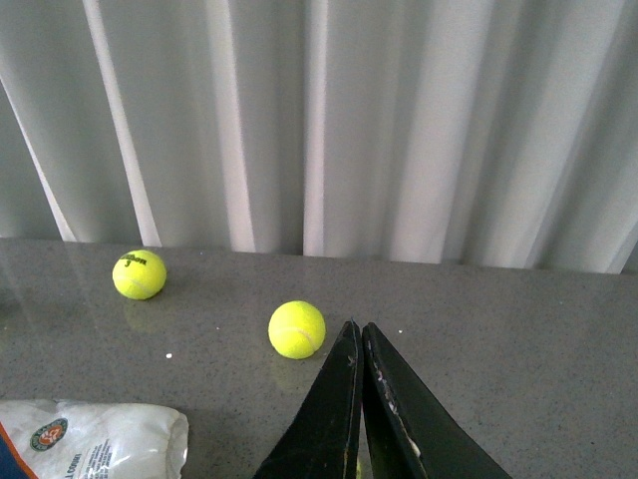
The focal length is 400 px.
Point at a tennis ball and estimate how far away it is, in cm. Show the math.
Position in the image: (297, 324)
Edges: (297, 300), (297, 358)
Size in the image = 358 − 300 = 58 px
True size ≈ 6.6 cm
Depth = focal length × true size / size in the image = 400 × 6.6 / 58 = 45.5 cm
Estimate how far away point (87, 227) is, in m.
0.672
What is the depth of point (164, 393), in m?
0.431
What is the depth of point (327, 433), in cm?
6.4
